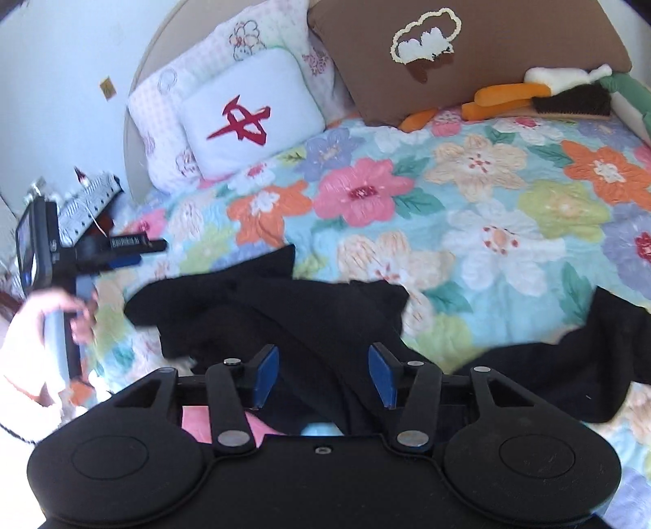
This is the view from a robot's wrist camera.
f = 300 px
Where in the image do you see the floral quilt, and how far from the camera (in metres)?
(x=488, y=195), 0.344 m
